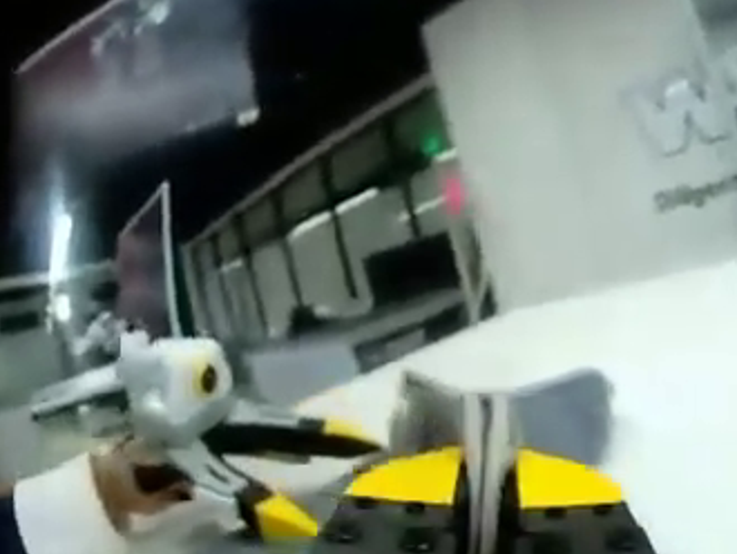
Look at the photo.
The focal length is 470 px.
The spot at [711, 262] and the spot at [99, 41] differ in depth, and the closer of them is the spot at [99, 41].
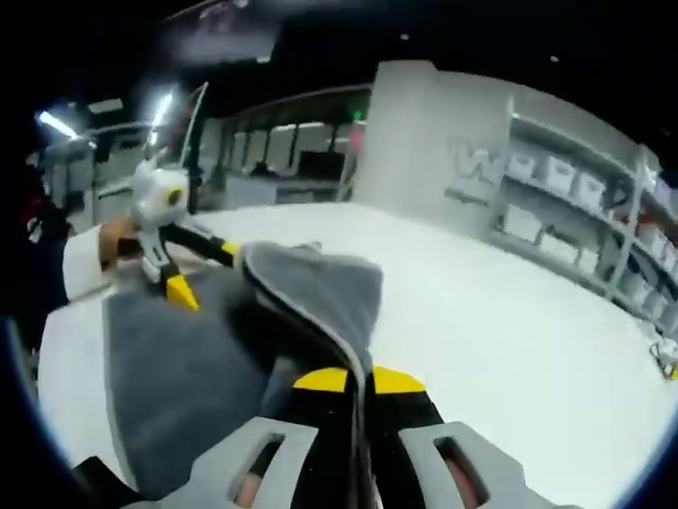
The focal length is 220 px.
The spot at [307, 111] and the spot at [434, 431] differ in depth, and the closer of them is the spot at [434, 431].
